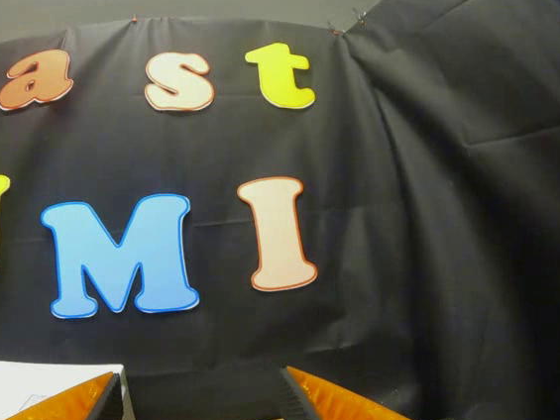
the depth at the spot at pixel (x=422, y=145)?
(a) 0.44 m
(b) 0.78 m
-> b
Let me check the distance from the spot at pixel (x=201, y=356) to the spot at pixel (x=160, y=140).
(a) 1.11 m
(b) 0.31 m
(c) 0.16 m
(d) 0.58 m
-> d
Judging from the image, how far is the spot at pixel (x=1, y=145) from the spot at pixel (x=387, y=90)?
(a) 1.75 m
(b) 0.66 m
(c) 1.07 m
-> c
